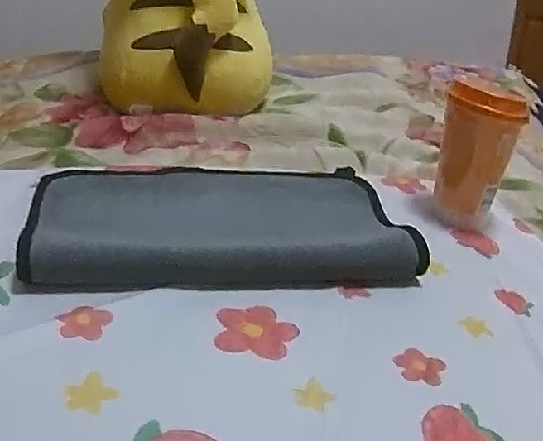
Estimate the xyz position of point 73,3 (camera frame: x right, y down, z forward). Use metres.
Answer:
(-0.535, -0.644, 1.636)

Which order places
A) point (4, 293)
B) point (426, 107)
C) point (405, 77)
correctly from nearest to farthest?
point (4, 293) → point (426, 107) → point (405, 77)

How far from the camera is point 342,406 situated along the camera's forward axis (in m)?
0.338

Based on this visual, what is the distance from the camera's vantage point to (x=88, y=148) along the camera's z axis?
2.241 ft

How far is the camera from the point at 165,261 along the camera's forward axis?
0.417 m

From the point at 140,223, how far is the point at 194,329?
0.405ft

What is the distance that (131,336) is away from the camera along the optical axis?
0.366m

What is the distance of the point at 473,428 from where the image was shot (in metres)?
0.336

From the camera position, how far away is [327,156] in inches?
29.03

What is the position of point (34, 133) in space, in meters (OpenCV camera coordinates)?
(-0.277, -0.112, 0.696)

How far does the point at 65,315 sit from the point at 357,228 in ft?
0.807

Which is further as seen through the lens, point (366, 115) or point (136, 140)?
point (366, 115)

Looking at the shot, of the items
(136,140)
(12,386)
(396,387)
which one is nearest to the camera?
(12,386)

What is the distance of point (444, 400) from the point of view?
0.357m

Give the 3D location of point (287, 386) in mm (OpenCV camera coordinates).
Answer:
(10, 95, 346)

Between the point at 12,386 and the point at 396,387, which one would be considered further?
the point at 396,387

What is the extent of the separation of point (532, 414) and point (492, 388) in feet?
0.106

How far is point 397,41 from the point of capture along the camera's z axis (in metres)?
1.956

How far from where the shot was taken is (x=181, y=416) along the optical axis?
1.025 ft

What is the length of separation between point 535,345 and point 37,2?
1621 mm

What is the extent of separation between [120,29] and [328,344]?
1.880 feet

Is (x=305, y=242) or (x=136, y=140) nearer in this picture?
(x=305, y=242)

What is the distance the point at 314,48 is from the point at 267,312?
5.309ft
